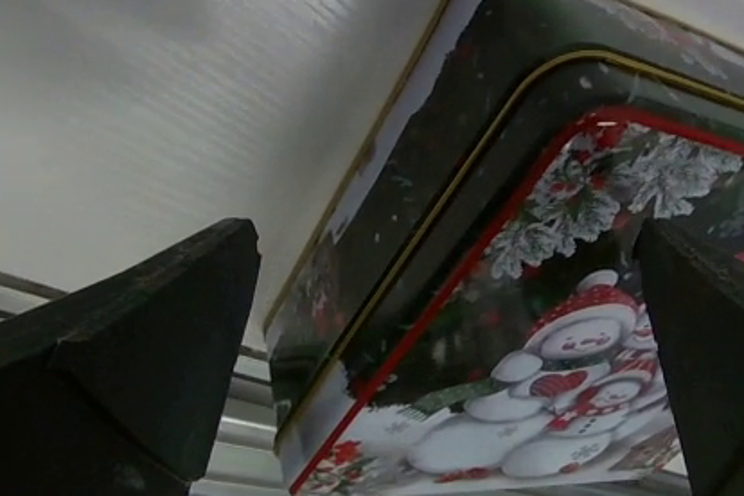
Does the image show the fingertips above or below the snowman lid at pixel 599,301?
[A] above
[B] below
A
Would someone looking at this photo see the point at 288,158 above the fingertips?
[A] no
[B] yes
B
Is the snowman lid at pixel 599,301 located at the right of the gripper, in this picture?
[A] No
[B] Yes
B
